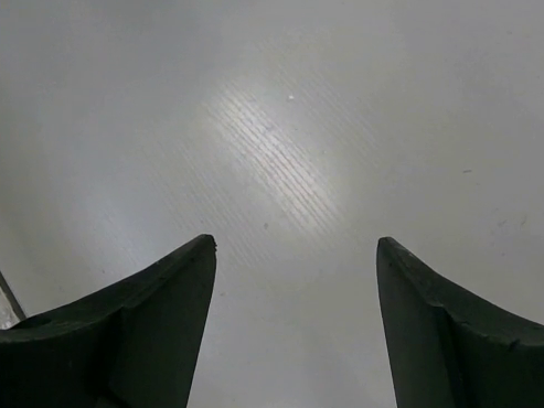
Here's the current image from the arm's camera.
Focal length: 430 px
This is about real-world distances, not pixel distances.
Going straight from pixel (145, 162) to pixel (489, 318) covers 34 centimetres.
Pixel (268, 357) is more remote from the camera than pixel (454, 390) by 26 centimetres.
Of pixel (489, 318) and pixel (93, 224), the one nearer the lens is pixel (489, 318).
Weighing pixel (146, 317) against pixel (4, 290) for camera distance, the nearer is pixel (146, 317).
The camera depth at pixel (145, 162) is 37 centimetres.
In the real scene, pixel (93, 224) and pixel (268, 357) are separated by 18 centimetres, point to point.
